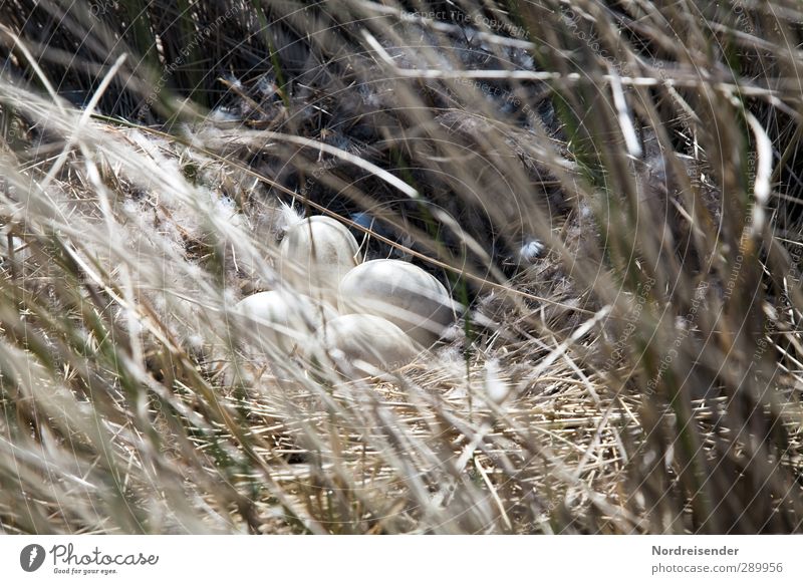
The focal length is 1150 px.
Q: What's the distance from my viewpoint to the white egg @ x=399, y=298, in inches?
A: 31 inches
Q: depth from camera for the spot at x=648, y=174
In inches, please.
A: 27 inches
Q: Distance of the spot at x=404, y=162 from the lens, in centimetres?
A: 88 centimetres
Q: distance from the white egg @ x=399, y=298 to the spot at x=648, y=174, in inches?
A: 8 inches
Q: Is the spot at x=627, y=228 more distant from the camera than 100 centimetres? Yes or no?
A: no
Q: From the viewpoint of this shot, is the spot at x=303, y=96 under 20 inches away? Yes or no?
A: no
